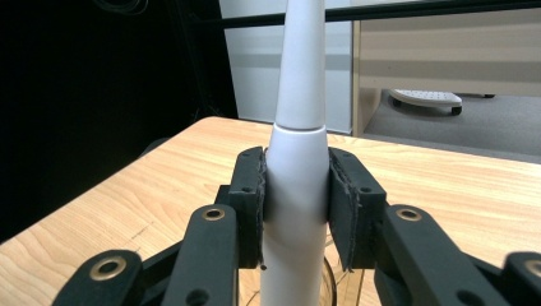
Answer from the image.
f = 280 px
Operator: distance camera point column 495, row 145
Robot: about 1.272 metres
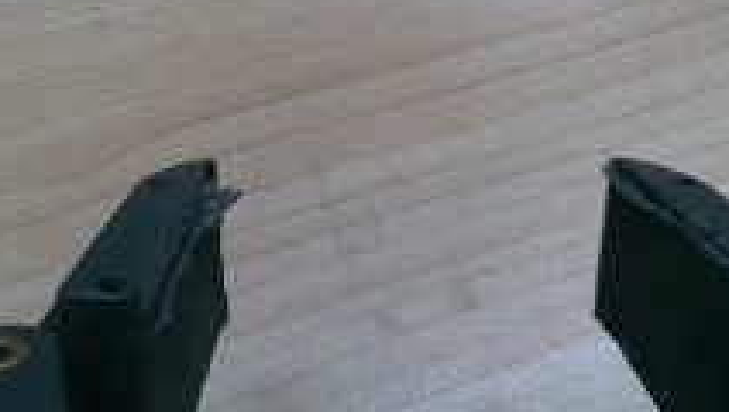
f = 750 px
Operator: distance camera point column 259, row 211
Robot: about 0.162 metres
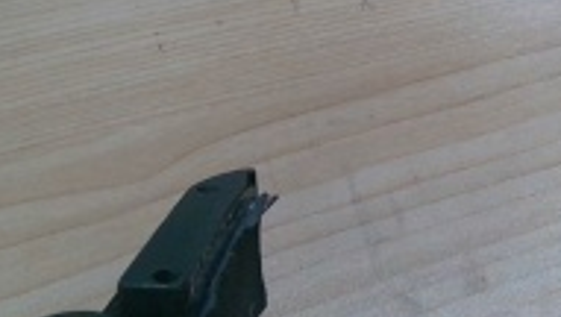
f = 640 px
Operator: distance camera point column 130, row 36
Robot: about 0.201 metres
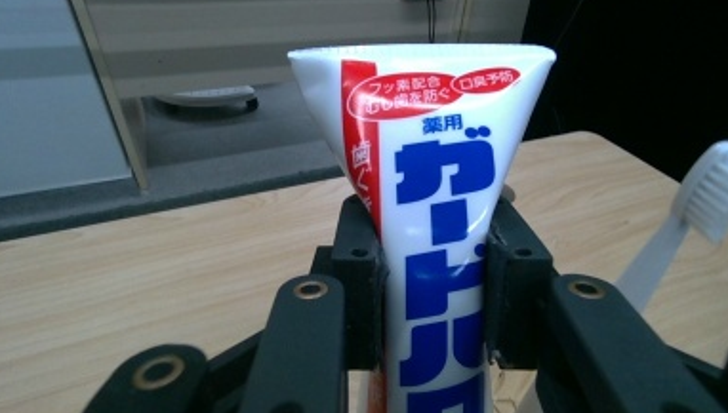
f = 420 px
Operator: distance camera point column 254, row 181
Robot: about 1.412 metres
